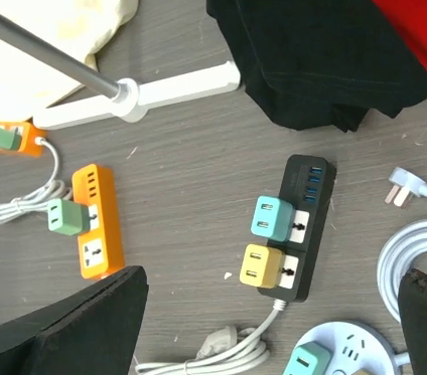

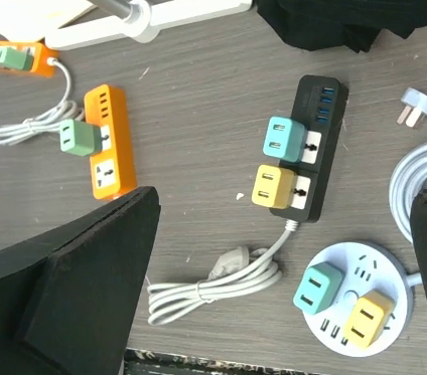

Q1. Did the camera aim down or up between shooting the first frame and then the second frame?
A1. down

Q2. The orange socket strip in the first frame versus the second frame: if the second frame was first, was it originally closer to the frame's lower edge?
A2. no

